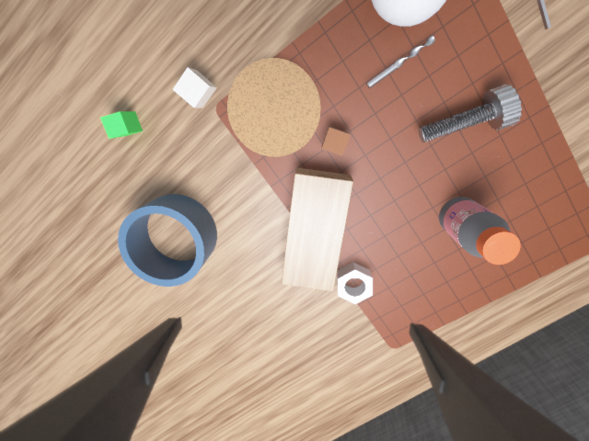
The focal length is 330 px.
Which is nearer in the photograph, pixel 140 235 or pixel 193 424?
pixel 140 235

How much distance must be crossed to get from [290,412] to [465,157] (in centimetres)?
40.8

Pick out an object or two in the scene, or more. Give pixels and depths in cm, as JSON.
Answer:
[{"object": "cube", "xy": [335, 141], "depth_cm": 32.8}, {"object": "bolt", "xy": [493, 110], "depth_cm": 30.5}, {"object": "block", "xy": [316, 228], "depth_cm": 34.6}, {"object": "bottle", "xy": [479, 231], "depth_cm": 29.4}, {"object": "nut", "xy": [354, 291], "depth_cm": 39.5}, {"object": "coaster", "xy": [273, 107], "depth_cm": 33.9}]

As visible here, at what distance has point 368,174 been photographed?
0.358 meters

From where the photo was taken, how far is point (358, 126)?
0.343 m

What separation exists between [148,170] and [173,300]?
0.169 metres

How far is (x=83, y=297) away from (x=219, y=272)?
19.0 centimetres

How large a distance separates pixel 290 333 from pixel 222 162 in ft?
0.764

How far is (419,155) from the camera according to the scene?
34.8 centimetres

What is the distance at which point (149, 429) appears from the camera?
507mm

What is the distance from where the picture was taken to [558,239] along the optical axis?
0.367m

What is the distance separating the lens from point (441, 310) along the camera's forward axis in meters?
0.406

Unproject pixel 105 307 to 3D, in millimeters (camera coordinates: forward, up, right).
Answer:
(439, -115, -250)

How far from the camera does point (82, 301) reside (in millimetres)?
439

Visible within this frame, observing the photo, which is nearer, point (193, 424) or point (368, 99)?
point (368, 99)

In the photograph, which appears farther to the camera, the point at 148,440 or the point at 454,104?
the point at 148,440

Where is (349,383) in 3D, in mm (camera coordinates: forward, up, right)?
(452, -222, 74)

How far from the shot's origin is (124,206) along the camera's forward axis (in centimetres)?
39.0
